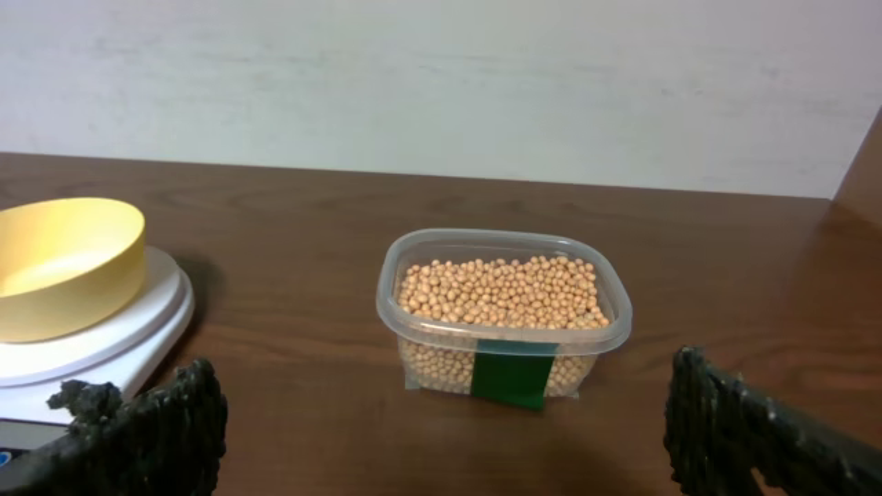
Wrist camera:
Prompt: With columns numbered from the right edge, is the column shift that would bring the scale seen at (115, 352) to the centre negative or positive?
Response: negative

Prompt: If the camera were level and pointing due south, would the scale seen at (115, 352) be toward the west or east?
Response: east

